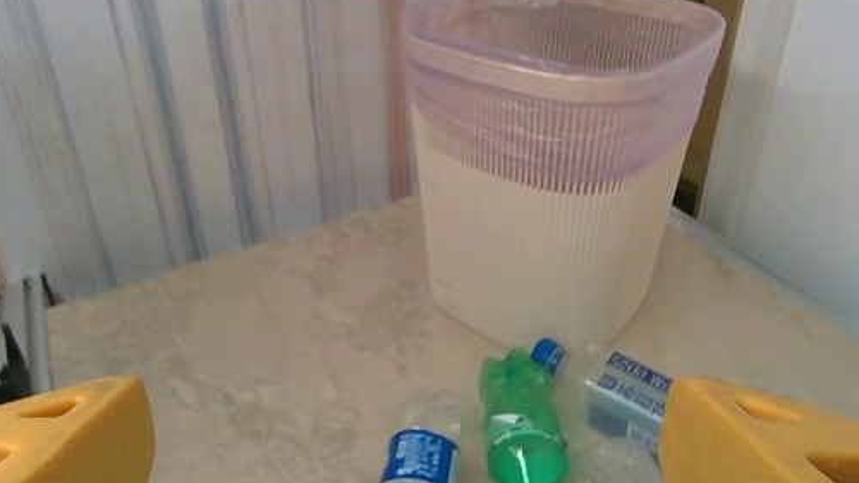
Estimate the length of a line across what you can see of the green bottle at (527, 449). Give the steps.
Physical span ≈ 5.9 cm
Edge pixels: (488, 453), (565, 446)
Span in the image = √((565 - 488)² + (453 - 446)²) = 77 px
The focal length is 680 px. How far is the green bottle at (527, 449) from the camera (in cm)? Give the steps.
Distance = focal length · physical span / span in the image = 680 · 5.9 / 77 = 52.1 cm
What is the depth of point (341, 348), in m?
0.673
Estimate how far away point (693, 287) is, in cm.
73.4
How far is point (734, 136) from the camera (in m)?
0.857
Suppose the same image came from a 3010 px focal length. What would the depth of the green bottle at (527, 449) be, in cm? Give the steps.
Distance = focal length · physical span / span in the image = 3010 · 5.9 / 77 = 230.6 cm
